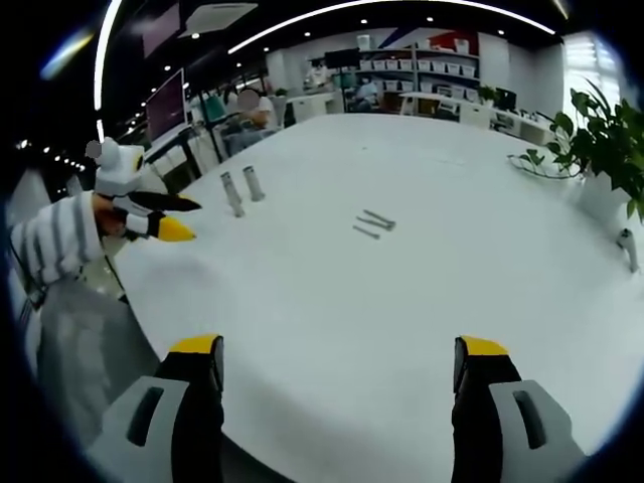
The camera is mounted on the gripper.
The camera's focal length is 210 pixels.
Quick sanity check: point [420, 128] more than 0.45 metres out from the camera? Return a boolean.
True
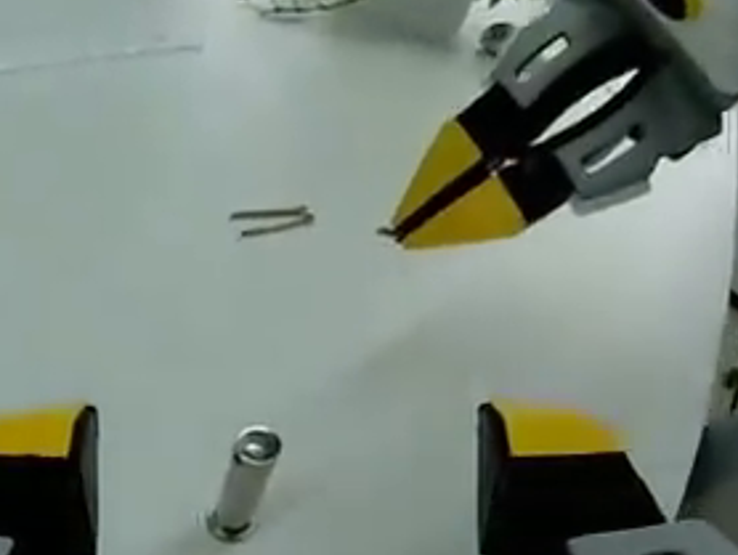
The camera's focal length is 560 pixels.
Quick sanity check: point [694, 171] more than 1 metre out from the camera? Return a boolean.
False
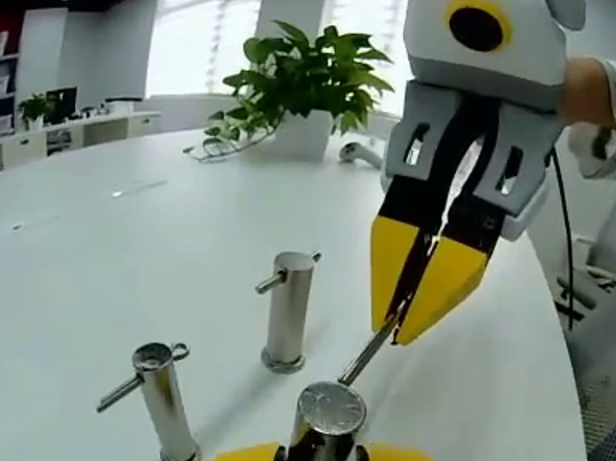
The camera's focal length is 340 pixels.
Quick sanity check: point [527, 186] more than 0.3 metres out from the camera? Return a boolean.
False
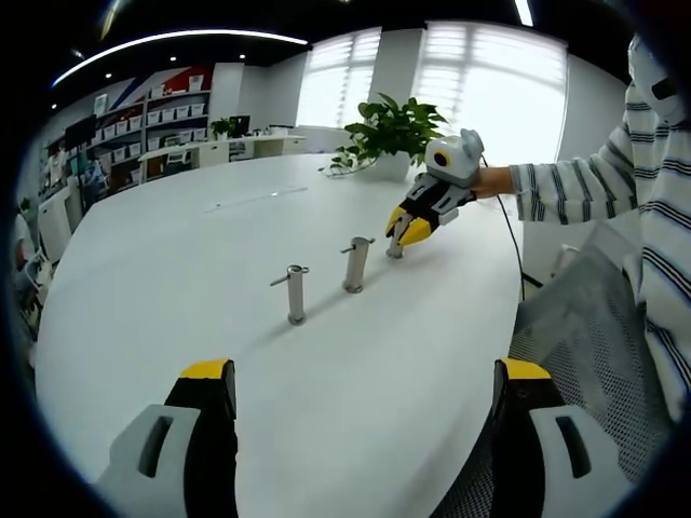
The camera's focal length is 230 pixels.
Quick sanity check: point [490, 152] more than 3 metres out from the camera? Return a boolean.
False
